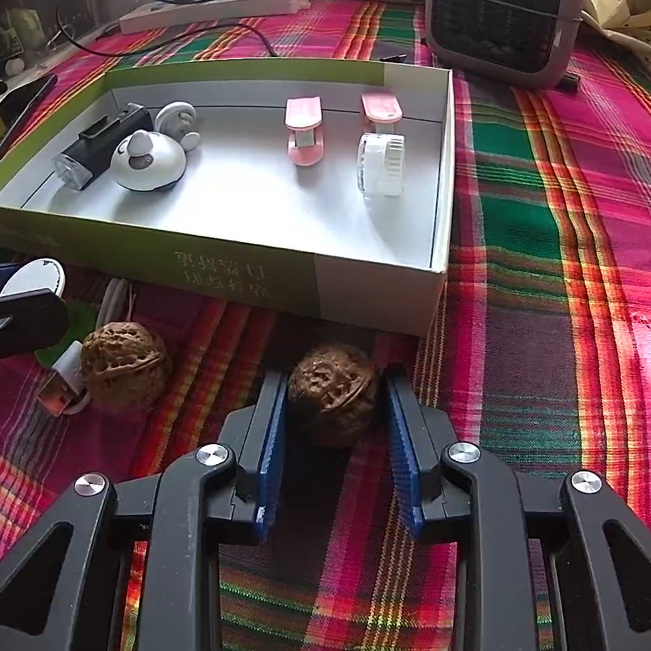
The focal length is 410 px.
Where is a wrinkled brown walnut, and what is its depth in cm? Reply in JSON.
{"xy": [333, 384], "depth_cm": 10.4}
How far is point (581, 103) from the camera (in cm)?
25.7
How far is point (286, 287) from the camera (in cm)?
13.4
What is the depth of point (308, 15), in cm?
39.9
